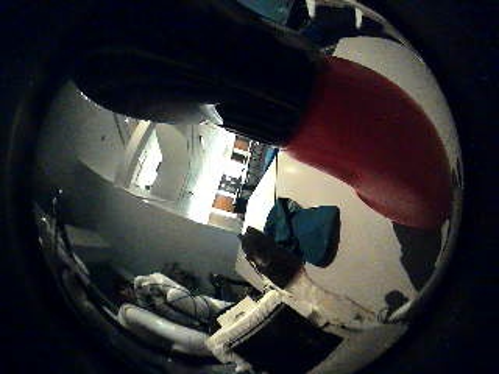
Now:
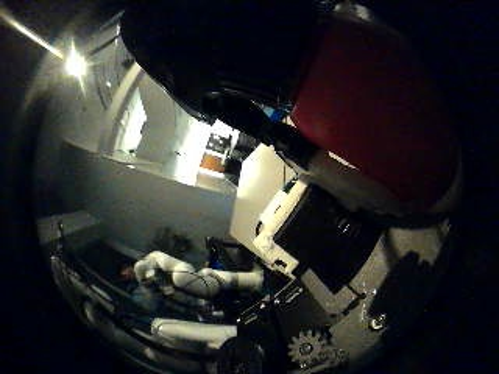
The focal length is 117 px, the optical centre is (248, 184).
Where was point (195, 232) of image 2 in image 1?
[203, 270]
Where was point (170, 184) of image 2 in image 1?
[182, 221]
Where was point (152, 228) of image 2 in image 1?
[160, 261]
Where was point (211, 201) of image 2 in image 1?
[220, 239]
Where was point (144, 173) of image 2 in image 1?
[157, 208]
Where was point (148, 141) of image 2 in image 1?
[163, 179]
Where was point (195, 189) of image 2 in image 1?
[207, 227]
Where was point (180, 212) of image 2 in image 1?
[189, 249]
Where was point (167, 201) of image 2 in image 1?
[178, 237]
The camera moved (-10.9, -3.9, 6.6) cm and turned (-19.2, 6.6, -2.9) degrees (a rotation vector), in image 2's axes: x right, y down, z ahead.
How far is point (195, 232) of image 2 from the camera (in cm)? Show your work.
Same point in image 1: (203, 270)
Lens distortion: too large to triangulate
Estimated depth ~ 211.3 cm
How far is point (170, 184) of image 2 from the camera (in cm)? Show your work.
Same point in image 1: (182, 221)
Lens distortion: too large to triangulate
Estimated depth ~ 186.7 cm
